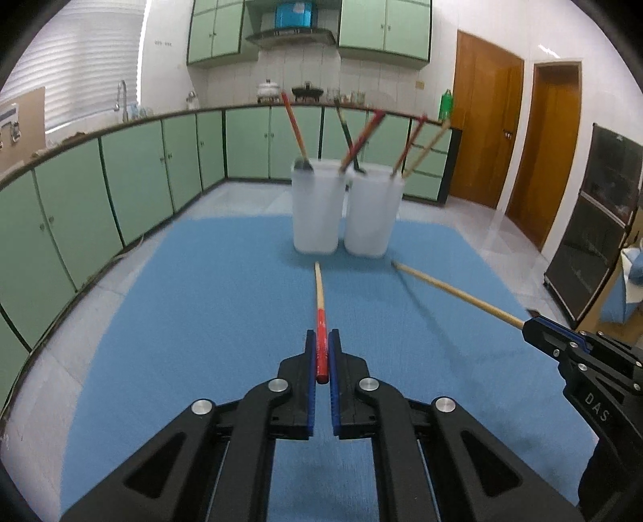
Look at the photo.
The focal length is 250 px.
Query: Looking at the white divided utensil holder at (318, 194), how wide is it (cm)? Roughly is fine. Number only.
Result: 6
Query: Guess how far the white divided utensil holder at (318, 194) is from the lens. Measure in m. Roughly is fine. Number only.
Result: 0.29
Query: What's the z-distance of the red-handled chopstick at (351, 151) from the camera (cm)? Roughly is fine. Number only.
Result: 25
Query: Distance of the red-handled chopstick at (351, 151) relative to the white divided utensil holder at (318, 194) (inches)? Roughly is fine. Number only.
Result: 3
